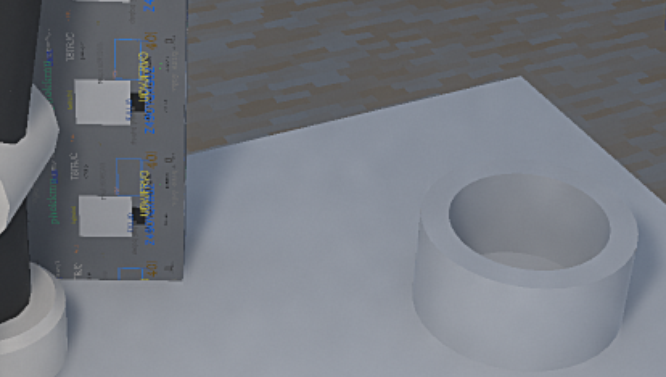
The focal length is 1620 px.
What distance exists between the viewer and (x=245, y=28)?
254.0 centimetres

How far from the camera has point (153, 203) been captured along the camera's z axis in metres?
0.752

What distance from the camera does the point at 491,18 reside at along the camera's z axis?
2.613m

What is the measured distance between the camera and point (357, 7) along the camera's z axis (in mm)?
2617

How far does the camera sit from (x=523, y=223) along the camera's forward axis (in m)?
0.801

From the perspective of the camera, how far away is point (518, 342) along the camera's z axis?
73.0 cm

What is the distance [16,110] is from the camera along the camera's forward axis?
2.096 feet

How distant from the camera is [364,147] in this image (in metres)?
0.882

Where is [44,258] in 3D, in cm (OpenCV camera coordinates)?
(-13.4, 3.2, 76.7)

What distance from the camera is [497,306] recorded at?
721 millimetres
